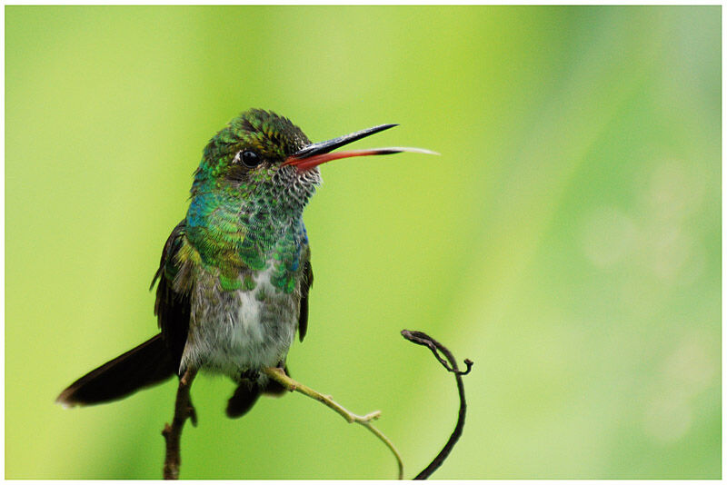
<question>How far should the jaws open to grab the hummingbird @ (x=234, y=264)? Use centimetres.</question>
<answer>2.7 cm</answer>
<question>Find the distance between the hummingbird @ (x=234, y=264) and the camera. Use centimetres.</question>
<answer>19.1 cm</answer>
